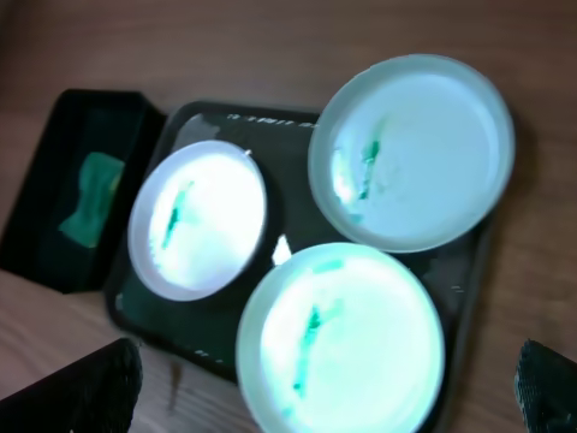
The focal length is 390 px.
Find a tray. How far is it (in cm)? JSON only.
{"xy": [189, 328], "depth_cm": 42.7}
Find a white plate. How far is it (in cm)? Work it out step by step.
Position in the image: (410, 158)
Edges: (309, 153), (513, 153)
Size in pixels = 513 - 309 = 204 px
Real size ≈ 18.8 cm
Distance = focal length * real size / size in pixels = 390 * 18.8 / 204 = 35.9 cm
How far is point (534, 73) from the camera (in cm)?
36.9
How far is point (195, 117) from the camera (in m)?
0.51
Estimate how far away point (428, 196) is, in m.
0.36
